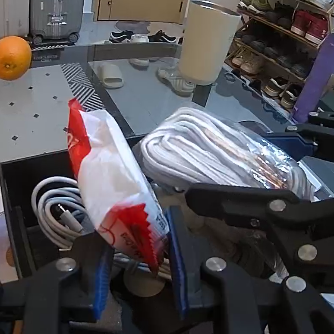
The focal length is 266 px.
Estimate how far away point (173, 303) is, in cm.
15.9
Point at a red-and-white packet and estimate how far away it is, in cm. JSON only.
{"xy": [109, 174], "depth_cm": 9.1}
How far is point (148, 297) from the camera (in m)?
0.160
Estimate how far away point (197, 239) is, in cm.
9.4
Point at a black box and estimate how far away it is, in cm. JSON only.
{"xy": [23, 203], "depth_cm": 15.4}
